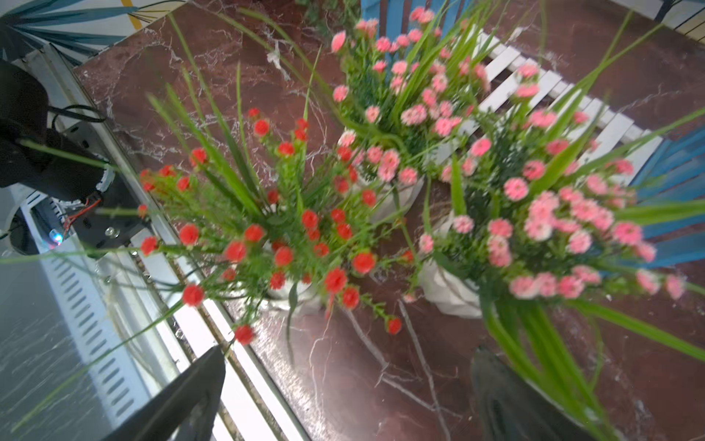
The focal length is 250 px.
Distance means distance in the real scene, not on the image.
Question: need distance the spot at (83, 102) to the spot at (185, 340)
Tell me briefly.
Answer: I'd say 382 mm.

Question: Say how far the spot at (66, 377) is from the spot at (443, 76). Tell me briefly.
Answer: They're about 420 mm apart.

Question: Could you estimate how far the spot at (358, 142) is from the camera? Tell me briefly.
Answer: Looks like 155 mm.

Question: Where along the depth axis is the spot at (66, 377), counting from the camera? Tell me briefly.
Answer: 247 mm from the camera.

